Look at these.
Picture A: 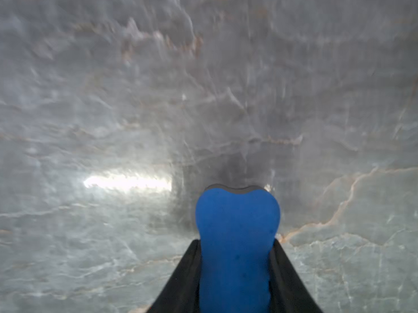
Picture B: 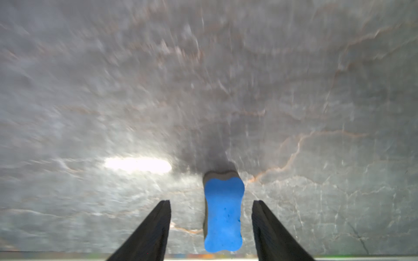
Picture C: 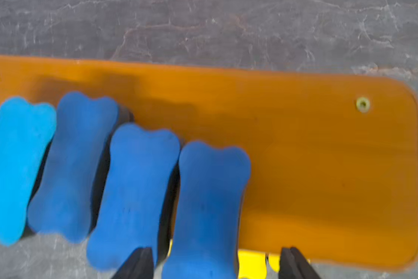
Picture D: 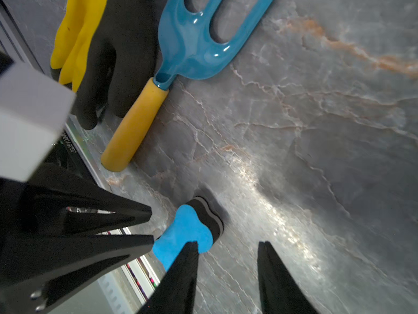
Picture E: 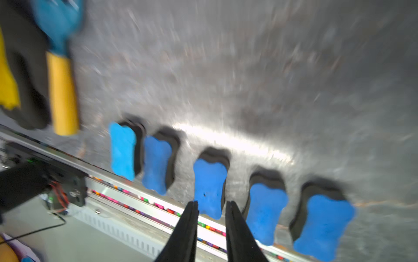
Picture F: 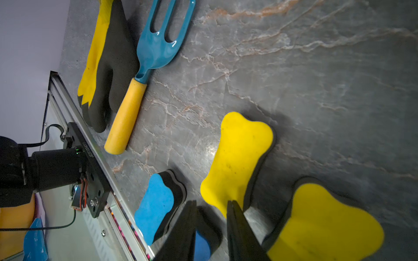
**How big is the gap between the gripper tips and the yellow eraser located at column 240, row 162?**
35 mm.

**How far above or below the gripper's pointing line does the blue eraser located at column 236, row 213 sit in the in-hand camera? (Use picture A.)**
Up: 24 mm.

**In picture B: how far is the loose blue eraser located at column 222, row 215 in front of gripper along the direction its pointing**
26 mm.

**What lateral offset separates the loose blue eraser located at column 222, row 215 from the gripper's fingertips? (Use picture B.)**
Right: 11 mm.

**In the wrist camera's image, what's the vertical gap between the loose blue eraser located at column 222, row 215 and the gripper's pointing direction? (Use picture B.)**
Down: 42 mm.

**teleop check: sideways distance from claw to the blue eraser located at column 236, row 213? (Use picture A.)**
Right: 2 mm.

